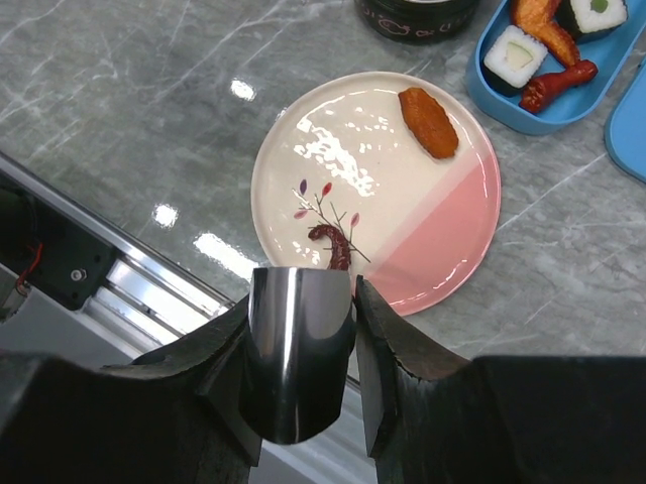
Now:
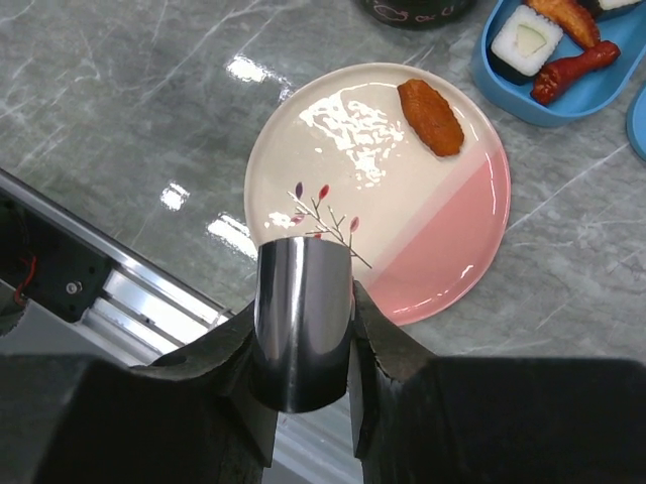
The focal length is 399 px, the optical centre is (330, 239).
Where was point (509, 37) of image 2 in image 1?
[500, 53]
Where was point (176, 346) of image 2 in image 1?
[173, 337]
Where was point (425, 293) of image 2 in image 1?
[420, 287]
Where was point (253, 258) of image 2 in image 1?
[256, 252]
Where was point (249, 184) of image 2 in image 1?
[256, 179]
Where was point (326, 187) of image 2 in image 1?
[329, 184]
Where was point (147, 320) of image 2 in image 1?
[149, 310]
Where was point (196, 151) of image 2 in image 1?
[206, 148]
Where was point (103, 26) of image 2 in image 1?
[123, 30]
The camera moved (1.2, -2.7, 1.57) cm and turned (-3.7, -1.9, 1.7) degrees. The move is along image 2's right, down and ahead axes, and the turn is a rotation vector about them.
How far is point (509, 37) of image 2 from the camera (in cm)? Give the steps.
Same point in image 1: (500, 53)
Lens distortion: small
Without the rotation = (500, 53) rotated by (3.7, 1.9, -1.7) degrees = (516, 12)
Shift in y = 12 - 37 = -25 px
Pixels from centre = 12 - 239 = -227 px
Depth = (focal length * move down - pixels from centre * move ahead) / shift = (399 * (-2.7) - (-227) * 1.57) / (-25) = (-1077.3 - (-356.39)) / (-25) = -720.91 / (-25) = 28.8 cm
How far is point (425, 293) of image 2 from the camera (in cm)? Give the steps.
Same point in image 1: (420, 287)
Lens distortion: small
Without the rotation = (420, 287) rotated by (3.7, 1.9, -1.7) degrees = (434, 258)
Shift in y = 258 - 293 = -35 px
Pixels from centre = 258 - 239 = 19 px
Depth = (focal length * move down - pixels from centre * move ahead) / shift = (399 * (-2.7) - 19 * 1.57) / (-35) = (-1077.3 - 29.83) / (-35) = -1107.13 / (-35) = 31.6 cm
